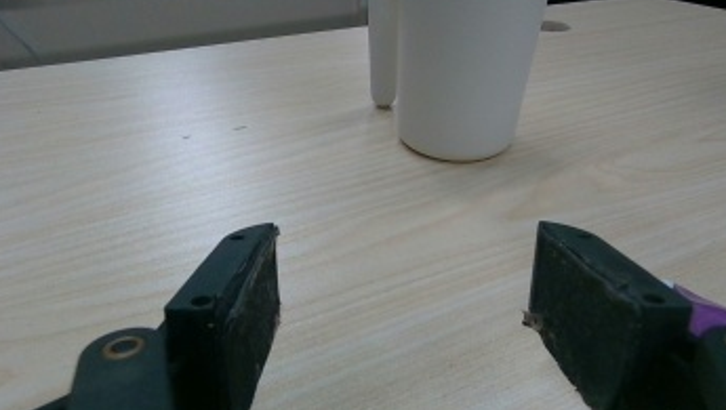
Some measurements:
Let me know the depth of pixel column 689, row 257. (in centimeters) 18.7 cm
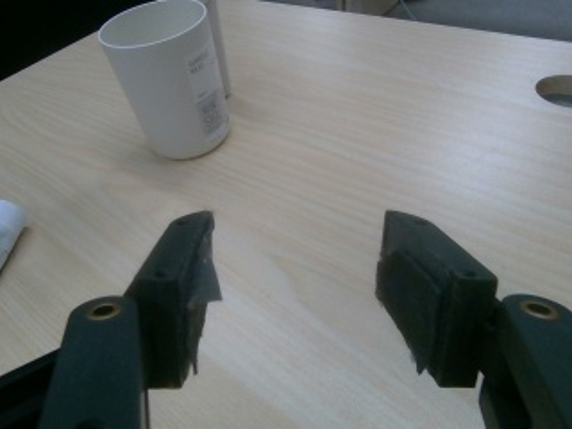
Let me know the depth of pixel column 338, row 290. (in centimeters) 21.8 cm
